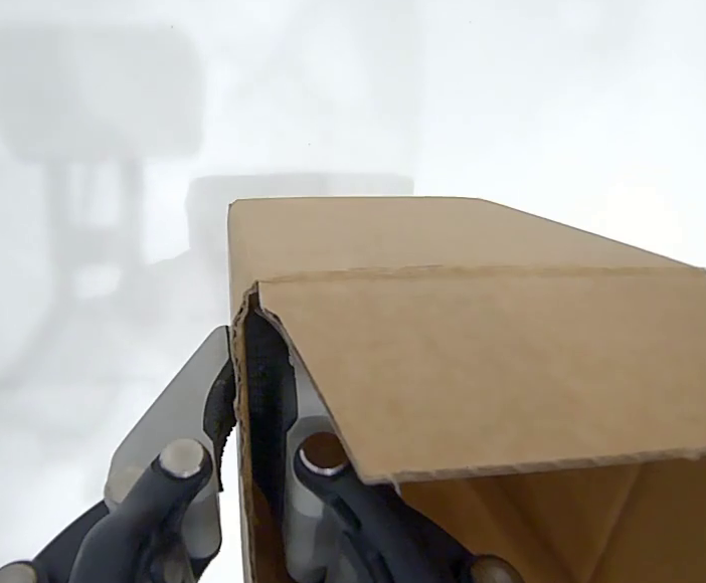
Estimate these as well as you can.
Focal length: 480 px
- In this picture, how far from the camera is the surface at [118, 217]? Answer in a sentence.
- Its depth is about 7.1 inches.
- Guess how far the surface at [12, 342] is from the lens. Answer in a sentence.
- Its depth is about 6.9 inches.
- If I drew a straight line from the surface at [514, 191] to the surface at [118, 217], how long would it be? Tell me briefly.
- approx 6.7 inches
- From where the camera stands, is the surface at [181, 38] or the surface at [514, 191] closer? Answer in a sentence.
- That's the surface at [181, 38].
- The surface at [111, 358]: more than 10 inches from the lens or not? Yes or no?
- No.
